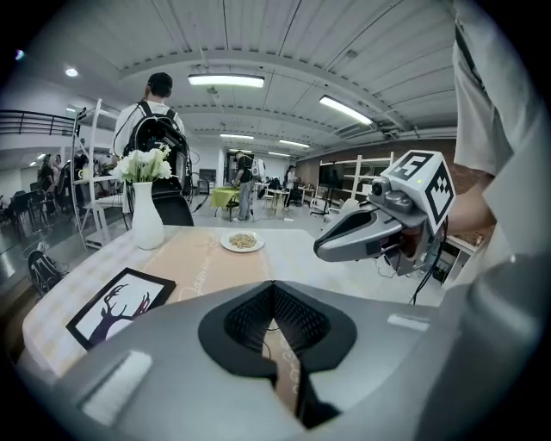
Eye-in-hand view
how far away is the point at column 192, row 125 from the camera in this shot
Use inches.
138.2 inches
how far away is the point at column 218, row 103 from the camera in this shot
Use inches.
98.6 inches
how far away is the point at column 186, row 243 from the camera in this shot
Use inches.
15.1 inches
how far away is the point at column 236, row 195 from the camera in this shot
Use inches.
115.1 inches
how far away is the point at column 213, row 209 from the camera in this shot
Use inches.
139.7 inches
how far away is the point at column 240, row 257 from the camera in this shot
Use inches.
14.3 inches
